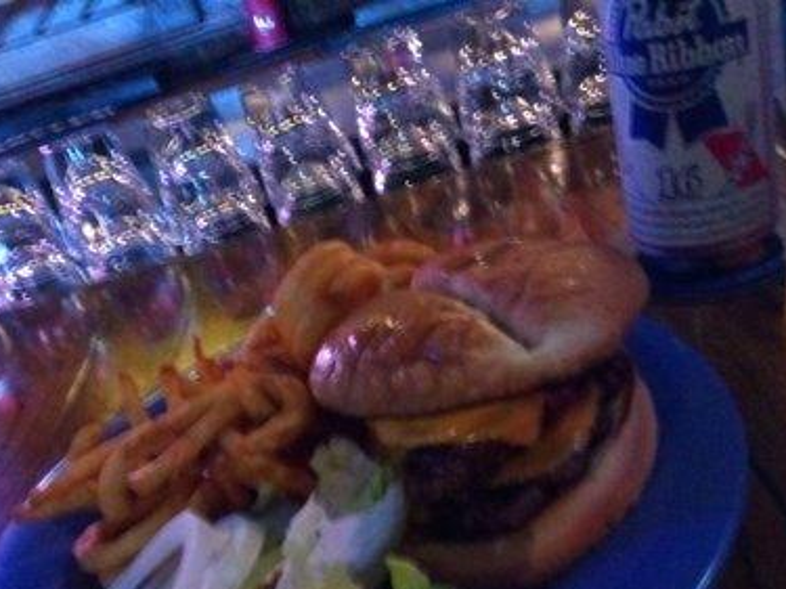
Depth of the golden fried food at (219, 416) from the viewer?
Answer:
53.1 centimetres
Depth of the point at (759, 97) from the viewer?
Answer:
55.6 centimetres
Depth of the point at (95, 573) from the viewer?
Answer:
51.6 centimetres
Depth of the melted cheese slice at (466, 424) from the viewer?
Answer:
47.7 centimetres
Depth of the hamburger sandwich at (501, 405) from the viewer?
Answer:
48.0 centimetres
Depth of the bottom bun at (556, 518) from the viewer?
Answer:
46.5 centimetres
